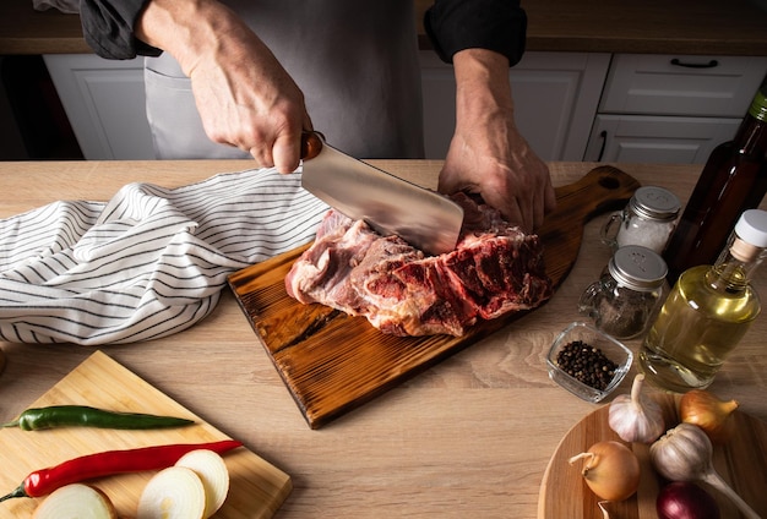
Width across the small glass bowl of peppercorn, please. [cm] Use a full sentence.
The real-world width of the small glass bowl of peppercorn is close to 7.4 cm.
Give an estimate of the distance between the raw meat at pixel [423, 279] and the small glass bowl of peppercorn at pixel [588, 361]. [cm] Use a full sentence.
The real-world distance between the raw meat at pixel [423, 279] and the small glass bowl of peppercorn at pixel [588, 361] is approximately 17.5 cm.
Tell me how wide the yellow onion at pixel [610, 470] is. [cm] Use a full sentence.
The width of the yellow onion at pixel [610, 470] is 5.0 cm.
